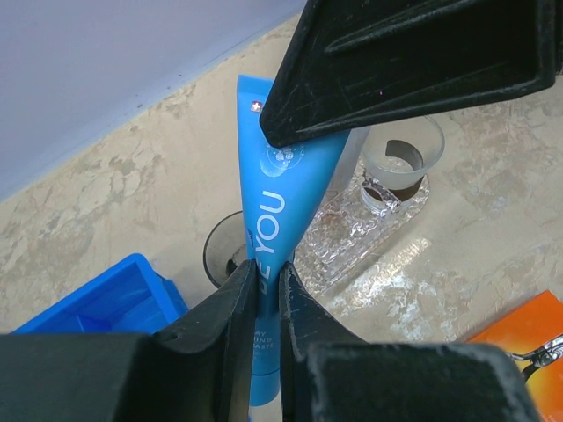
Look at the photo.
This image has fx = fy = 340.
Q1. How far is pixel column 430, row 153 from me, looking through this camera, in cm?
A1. Roughly 34.8 centimeters

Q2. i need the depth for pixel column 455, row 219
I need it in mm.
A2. Roughly 411 millimeters

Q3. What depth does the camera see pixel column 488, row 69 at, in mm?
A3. Roughly 89 millimeters

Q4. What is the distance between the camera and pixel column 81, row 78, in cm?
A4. Roughly 50.6 centimeters

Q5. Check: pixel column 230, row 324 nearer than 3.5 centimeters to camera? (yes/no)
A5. No

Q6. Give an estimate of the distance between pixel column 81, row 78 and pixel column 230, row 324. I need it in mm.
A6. Roughly 565 millimeters

